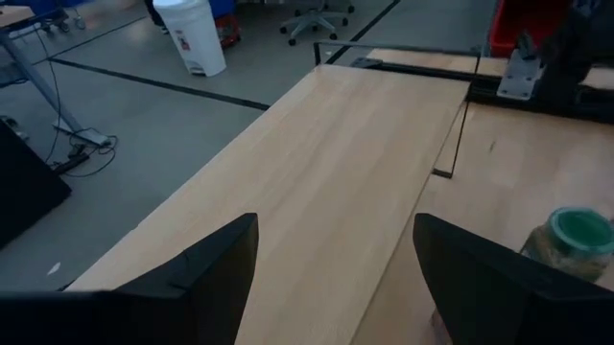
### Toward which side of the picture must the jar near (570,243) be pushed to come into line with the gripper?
left

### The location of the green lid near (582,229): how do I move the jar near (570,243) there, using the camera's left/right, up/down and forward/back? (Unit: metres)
0.017 meters right, 0.010 meters up, 0.009 meters forward

